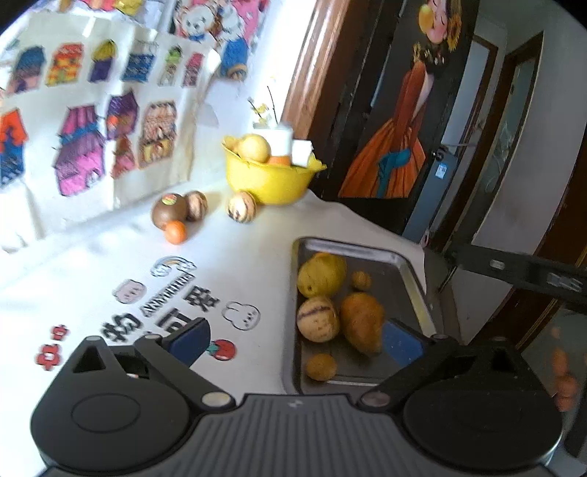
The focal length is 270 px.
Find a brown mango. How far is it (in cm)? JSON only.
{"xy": [362, 322], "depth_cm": 27.1}
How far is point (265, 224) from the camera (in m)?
0.476
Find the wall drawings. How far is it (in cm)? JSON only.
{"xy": [84, 157], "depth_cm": 24.7}
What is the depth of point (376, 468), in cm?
3.7
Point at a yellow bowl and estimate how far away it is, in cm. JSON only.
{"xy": [270, 181], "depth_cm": 47.6}
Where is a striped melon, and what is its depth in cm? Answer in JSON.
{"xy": [317, 319], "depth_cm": 26.7}
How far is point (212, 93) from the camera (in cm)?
43.0
